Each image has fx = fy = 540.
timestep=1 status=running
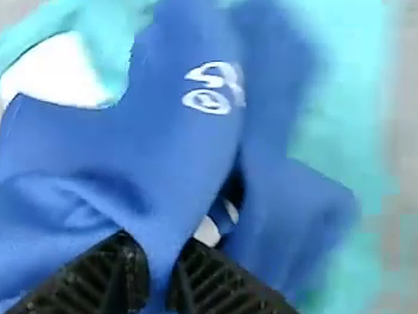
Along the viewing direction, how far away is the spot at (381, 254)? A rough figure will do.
About 292 mm.
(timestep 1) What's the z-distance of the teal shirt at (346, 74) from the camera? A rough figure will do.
About 298 mm.
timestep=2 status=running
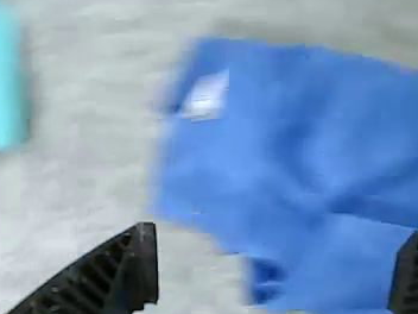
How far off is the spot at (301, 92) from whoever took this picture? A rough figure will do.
About 270 mm.
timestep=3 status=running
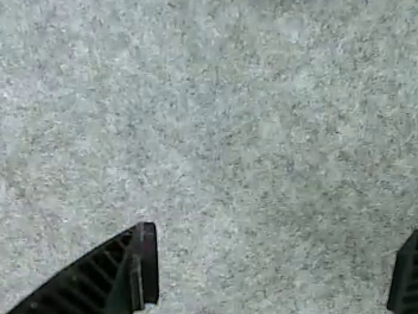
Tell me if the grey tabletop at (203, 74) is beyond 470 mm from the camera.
No.
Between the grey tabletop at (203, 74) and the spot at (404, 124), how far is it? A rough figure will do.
About 74 mm.
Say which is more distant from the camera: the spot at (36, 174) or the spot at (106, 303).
The spot at (36, 174).
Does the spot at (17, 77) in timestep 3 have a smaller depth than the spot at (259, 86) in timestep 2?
Yes.
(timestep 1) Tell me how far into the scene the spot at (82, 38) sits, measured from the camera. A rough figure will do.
About 317 mm.
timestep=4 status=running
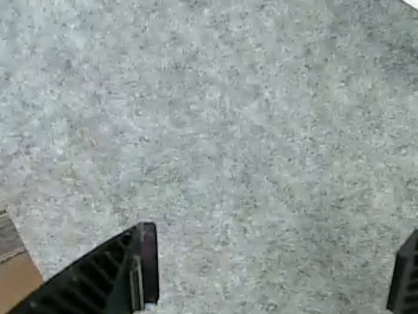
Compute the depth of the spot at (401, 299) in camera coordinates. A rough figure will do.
About 103 mm.
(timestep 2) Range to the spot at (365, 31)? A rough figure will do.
About 266 mm.
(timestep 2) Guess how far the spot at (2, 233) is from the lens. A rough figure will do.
About 277 mm.
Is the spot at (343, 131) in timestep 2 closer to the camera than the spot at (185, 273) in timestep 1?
No.
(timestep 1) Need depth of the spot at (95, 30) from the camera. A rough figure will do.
About 315 mm.
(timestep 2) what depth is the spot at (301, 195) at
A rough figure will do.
About 279 mm.
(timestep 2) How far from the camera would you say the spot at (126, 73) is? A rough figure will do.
About 267 mm.
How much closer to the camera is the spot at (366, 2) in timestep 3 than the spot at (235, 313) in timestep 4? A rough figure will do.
32 mm.
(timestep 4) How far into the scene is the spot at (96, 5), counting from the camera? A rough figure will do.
About 203 mm.
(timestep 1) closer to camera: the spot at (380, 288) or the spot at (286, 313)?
The spot at (286, 313).
